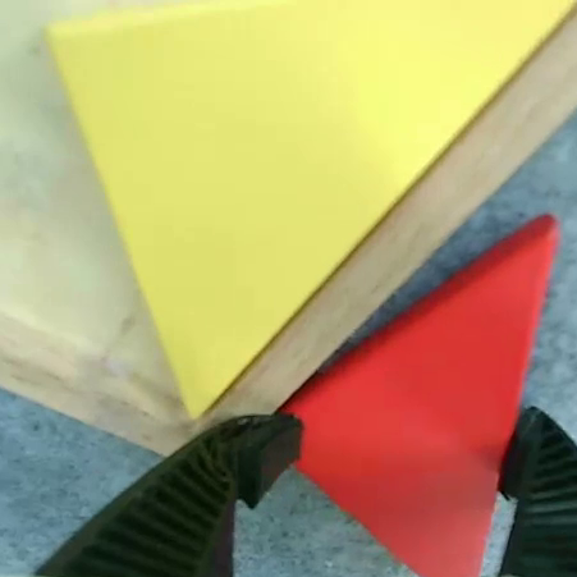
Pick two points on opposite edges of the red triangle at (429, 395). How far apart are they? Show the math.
True size ≈ 3.7 cm
Endpoints: (331, 372), (516, 416)
Apparent size = sqrt((516 - 331)^2 + (416 - 372)^2) = 190 px
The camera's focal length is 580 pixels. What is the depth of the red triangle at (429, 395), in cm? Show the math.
Depth = focal length * true size / apparent size = 580 * 3.7 / 190 = 11.3 cm
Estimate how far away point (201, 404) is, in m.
0.12
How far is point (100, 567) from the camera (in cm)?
8.0
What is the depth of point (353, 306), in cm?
11.0
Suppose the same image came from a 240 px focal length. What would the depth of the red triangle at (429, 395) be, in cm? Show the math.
Depth = focal length * true size / apparent size = 240 * 3.7 / 190 = 4.7 cm
